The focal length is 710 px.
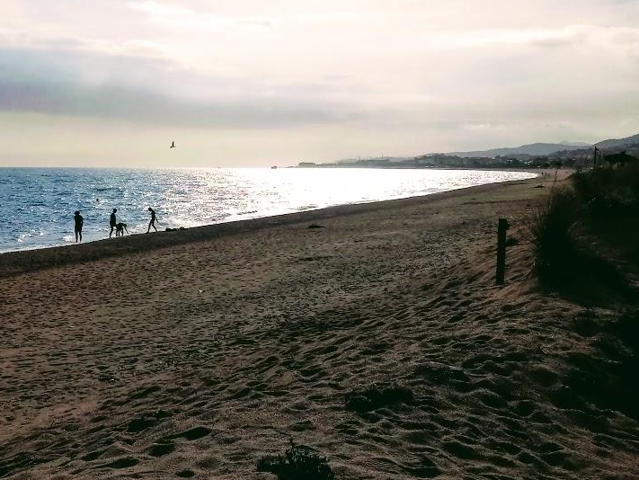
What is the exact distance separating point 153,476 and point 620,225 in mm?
15854

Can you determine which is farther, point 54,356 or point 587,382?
point 54,356

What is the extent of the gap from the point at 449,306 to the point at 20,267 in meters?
18.7

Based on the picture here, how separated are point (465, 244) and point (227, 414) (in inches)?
591

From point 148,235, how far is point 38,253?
716cm

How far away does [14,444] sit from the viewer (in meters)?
7.93

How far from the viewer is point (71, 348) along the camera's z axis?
13.2 meters

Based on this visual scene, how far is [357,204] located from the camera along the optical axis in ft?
192

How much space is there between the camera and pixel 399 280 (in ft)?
54.2

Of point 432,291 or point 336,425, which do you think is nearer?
point 336,425

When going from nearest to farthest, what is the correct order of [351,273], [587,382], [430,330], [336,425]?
[336,425], [587,382], [430,330], [351,273]

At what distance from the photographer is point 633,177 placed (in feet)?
72.8

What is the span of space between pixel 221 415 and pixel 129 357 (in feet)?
15.9

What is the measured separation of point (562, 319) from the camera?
35.0 feet

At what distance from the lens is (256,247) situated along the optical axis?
27.8 meters

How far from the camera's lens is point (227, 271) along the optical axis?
856 inches

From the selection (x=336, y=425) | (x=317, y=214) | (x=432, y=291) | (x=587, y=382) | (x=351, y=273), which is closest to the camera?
(x=336, y=425)

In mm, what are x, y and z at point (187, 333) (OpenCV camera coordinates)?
(-2540, 1777, 13500)

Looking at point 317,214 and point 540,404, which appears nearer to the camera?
point 540,404

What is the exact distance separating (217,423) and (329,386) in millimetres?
1728

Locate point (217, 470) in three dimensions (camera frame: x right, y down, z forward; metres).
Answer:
(-0.87, 1.89, 6.03)

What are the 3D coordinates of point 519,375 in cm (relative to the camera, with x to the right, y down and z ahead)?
(212, 147, 874)

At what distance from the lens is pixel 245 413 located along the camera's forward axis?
7.83 m
